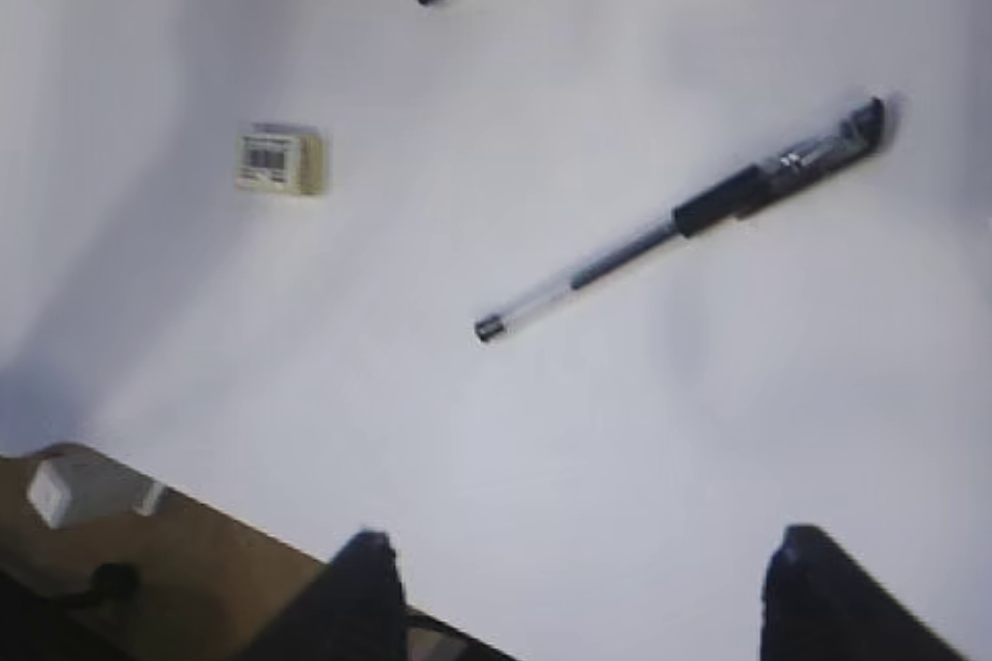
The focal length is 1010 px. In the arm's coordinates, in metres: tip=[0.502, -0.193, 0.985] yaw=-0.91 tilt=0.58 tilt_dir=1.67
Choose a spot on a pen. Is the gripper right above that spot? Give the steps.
Pen: pixel (804, 164)
Spot straight below the gripper: (895, 356)
Gap right in the image ~ -0.027 m
Gap up in the image ~ 0.054 m
Image right, in the arm's axes = (cos(yaw), sin(yaw)) = (cos(-0.91), sin(-0.91)) = (0.614, -0.790)
Image up, in the arm's axes = (-sin(yaw), cos(yaw)) = (0.790, 0.614)
Move = gap right * image right + gap up * image up = -0.027 * (0.614, -0.790) + 0.054 * (0.790, 0.614) = (0.026, 0.054) m
New position = tip + move = (0.502, -0.193) + (0.026, 0.054) = (0.528, -0.139) m
Distance to move = sqrt(0.026**2 + 0.054**2) = 0.060 m
Lined up (within 0.02 m)? 0.060 >= 0.02, so no
